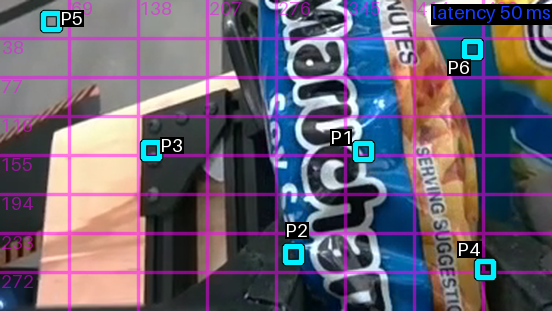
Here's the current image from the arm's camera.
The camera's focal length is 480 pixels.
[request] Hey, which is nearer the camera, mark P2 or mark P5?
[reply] mark P2
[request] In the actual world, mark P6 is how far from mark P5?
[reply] 208.9 cm
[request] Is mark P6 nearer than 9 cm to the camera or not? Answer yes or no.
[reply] no
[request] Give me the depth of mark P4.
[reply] 7.2 cm
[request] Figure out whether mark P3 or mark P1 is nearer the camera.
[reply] mark P1
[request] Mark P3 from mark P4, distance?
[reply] 23.5 cm
